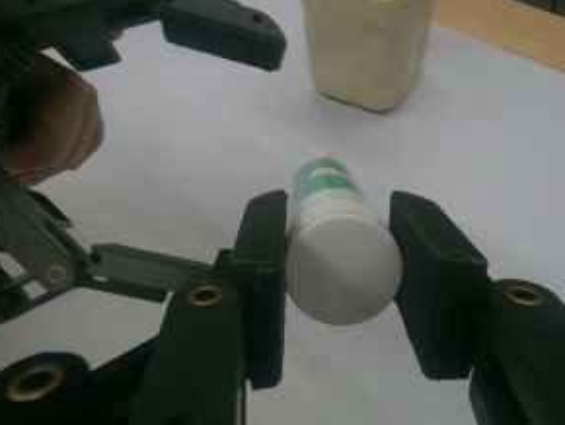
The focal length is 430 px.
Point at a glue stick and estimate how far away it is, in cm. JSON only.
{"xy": [341, 252], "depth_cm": 8.6}
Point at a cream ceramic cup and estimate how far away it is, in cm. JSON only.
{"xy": [365, 0], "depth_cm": 26.4}
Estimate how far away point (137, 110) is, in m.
0.39
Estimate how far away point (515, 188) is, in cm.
30.0
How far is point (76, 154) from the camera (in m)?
0.18
